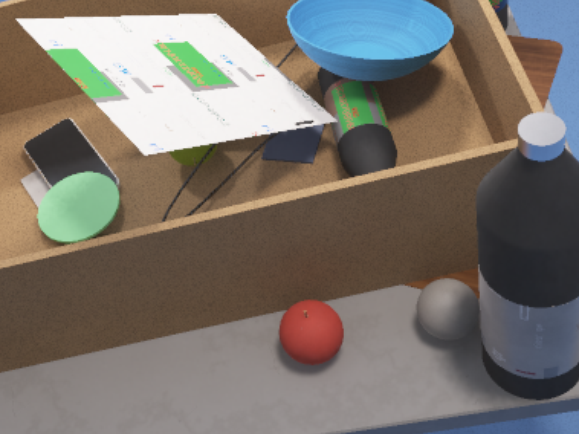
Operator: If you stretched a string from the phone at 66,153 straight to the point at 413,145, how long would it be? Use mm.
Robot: 416 millimeters
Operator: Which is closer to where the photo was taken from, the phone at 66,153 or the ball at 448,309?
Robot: the ball
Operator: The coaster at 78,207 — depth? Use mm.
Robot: 1073 millimeters
